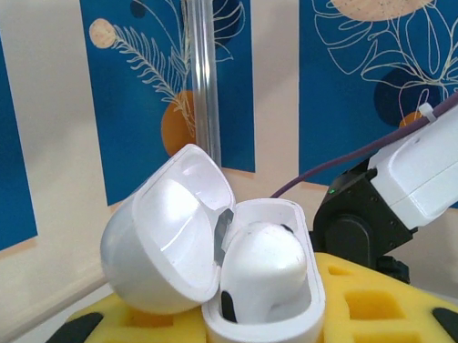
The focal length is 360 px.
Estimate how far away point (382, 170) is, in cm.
25.7
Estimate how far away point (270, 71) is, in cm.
75.2
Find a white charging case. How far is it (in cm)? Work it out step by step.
Position in the image: (161, 247)
Opposite edges: (124, 201), (322, 320)
Apparent span = √((322 − 124)² + (320 − 201)²) = 231 px
True span ≈ 4.0 cm
Depth = focal length × true span ÷ apparent span = 360 × 4.0 ÷ 231 = 6.2 cm
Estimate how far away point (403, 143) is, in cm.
26.2
